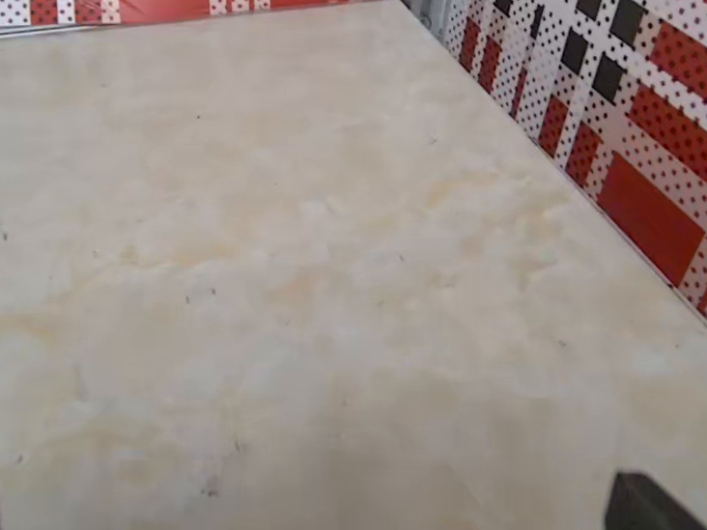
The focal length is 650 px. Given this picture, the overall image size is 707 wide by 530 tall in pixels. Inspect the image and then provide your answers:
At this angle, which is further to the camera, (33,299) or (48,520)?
(33,299)

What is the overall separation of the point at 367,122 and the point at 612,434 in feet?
0.64

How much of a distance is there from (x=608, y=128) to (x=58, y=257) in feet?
1.00

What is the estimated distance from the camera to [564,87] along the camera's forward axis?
0.41 metres

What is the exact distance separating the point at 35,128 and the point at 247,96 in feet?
0.39

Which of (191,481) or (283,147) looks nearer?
(191,481)

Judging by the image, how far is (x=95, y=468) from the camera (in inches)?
8.66

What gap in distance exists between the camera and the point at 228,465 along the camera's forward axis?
8.92 inches

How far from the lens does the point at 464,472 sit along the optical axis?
0.772 feet

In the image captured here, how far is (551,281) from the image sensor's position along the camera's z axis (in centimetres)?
30.0

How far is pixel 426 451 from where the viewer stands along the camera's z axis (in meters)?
0.24

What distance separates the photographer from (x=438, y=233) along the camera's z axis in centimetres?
31.3

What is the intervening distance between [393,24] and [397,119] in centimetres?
10.9

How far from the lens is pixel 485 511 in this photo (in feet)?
0.75

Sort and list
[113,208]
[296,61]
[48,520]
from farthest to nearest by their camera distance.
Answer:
[296,61], [113,208], [48,520]

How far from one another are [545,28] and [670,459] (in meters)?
0.26

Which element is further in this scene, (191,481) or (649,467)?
(649,467)

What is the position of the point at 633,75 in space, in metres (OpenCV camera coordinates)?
(0.151, -0.098, 0.356)

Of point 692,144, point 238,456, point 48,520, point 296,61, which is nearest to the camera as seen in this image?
point 48,520

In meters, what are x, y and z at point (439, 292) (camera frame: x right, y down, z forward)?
(0.036, 0.009, 0.289)

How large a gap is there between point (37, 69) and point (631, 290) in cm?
33.9

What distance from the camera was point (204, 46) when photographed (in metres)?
0.40

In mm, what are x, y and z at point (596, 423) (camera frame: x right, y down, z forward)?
(87, 51, 254)
